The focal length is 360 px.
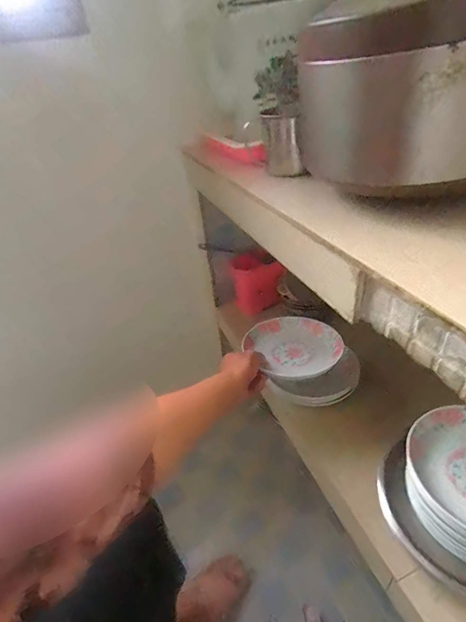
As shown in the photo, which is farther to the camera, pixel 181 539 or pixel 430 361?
pixel 181 539

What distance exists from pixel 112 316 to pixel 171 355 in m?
0.22

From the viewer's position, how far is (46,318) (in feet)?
2.60

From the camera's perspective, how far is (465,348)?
25.3cm

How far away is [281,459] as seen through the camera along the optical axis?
94.2 centimetres

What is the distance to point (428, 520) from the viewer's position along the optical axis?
0.43 m

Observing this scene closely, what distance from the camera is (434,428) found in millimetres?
480

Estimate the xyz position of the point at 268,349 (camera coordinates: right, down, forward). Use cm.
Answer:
(6.6, 7.2, 65.7)

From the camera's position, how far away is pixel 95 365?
3.105ft

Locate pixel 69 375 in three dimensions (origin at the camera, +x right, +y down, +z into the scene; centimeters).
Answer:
(-42.2, 16.7, 91.8)

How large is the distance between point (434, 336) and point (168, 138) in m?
0.73

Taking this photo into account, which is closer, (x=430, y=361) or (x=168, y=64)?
(x=430, y=361)

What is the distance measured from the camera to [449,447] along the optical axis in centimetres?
46.2

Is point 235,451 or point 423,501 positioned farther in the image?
point 235,451

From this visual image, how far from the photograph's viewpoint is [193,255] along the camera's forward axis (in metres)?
0.90

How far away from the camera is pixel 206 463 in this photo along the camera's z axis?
0.97m

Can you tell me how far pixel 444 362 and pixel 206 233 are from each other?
0.68 meters

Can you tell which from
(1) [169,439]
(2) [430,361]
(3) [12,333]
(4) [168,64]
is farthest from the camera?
(3) [12,333]

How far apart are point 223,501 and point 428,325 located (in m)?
0.83

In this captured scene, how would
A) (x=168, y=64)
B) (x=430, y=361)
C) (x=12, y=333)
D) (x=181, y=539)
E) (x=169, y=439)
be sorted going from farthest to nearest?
(x=181, y=539) → (x=12, y=333) → (x=168, y=64) → (x=169, y=439) → (x=430, y=361)

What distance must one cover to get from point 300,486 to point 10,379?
0.76 m

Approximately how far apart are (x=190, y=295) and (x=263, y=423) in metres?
0.41

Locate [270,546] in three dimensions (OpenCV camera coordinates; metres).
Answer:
(0.090, 0.562, 0.848)
